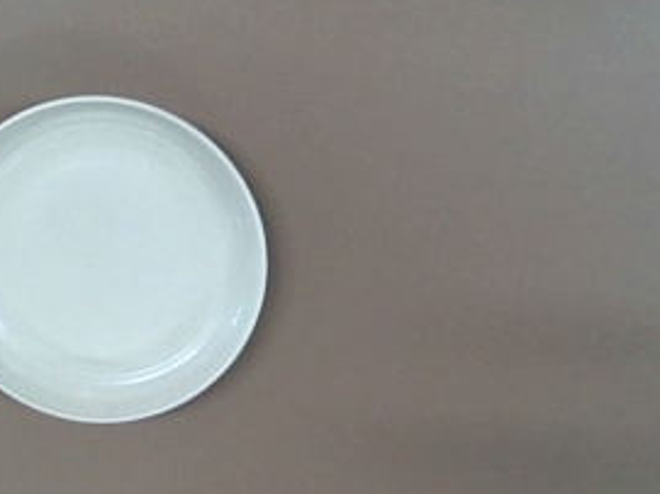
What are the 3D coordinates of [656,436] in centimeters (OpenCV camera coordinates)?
(21.1, 12.4, 63.1)

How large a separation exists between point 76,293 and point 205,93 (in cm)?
14.7

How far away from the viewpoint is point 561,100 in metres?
0.583

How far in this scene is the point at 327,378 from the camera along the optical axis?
23.75 inches

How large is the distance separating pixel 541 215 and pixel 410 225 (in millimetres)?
81

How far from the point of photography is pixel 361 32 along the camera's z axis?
0.563m

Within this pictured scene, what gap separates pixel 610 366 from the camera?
0.619 m

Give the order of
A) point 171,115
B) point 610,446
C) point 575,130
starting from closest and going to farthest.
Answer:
point 171,115 → point 575,130 → point 610,446

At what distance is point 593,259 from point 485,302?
0.234 feet

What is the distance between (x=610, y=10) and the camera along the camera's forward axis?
1.886 feet

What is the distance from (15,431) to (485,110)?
1.175 feet

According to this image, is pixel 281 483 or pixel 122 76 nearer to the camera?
pixel 122 76

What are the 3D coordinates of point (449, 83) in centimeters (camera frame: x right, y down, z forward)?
(7.0, -9.7, 57.4)

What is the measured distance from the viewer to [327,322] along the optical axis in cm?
59.6

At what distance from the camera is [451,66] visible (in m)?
0.572

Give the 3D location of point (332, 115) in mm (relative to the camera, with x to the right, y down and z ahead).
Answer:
(0, -79, 571)

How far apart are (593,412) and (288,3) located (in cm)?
32.4

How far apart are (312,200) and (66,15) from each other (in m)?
0.183

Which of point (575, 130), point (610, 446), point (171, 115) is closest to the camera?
point (171, 115)

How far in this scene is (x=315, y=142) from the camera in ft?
1.882

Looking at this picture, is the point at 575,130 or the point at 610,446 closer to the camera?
the point at 575,130

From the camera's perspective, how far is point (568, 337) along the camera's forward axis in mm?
613

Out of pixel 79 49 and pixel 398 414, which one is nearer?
pixel 79 49
